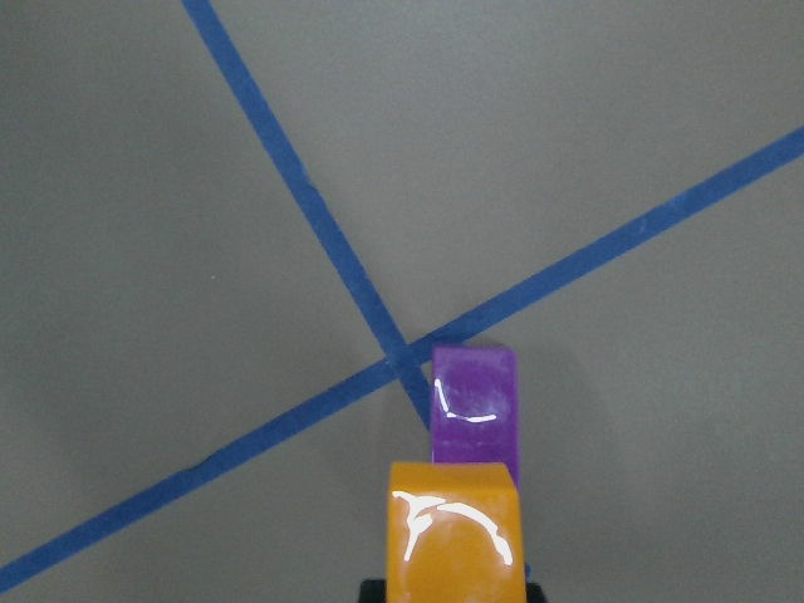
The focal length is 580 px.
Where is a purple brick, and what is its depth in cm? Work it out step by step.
Location: (474, 407)
Endpoints: (431, 415), (518, 415)
Size in the image = 518 − 431 = 87 px
Real size ≈ 3.1 cm
Distance from the camera = focal length × real size / size in the image = 580 × 3.1 / 87 = 20.7 cm
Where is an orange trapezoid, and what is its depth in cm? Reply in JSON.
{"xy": [452, 534], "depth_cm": 14.7}
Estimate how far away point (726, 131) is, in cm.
22.8
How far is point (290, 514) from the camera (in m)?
0.240
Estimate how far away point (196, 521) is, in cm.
24.2
